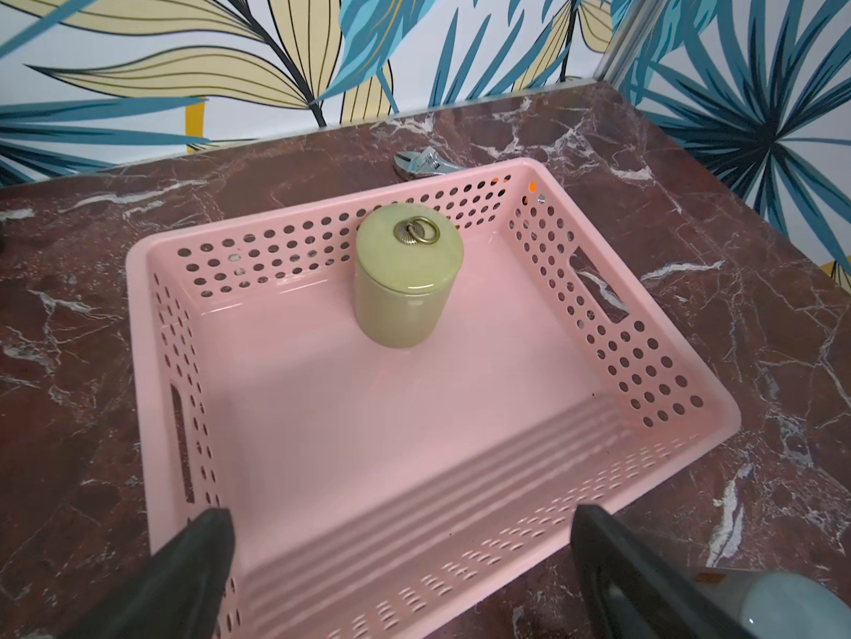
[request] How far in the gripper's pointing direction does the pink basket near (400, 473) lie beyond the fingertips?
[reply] 5.0 inches
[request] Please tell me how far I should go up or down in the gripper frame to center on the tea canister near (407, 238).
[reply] 0.9 inches up
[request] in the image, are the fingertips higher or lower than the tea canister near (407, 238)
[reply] lower
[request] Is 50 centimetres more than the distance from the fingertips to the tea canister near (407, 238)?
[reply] yes
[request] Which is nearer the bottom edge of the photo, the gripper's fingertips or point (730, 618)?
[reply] point (730, 618)
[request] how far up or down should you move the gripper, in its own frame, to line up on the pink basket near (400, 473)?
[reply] 5.1 inches down
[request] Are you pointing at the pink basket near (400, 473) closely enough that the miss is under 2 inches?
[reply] no
